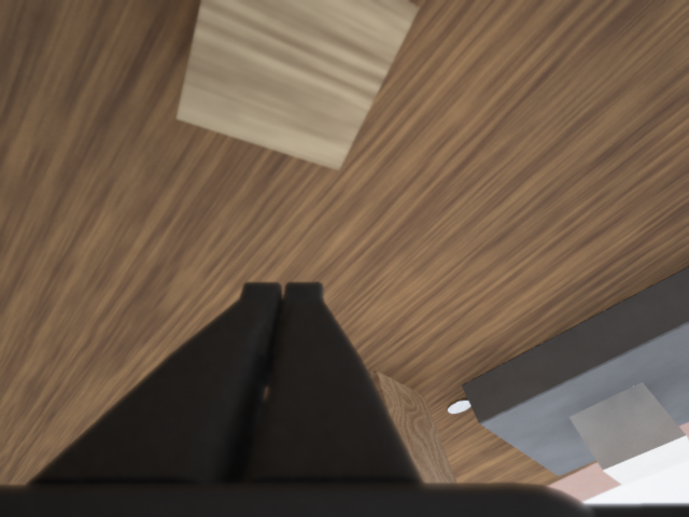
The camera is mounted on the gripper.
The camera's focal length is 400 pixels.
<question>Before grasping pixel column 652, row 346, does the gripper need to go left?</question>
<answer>no</answer>
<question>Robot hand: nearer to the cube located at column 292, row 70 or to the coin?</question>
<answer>cube</answer>
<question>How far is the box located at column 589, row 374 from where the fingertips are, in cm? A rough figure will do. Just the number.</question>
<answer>21</answer>
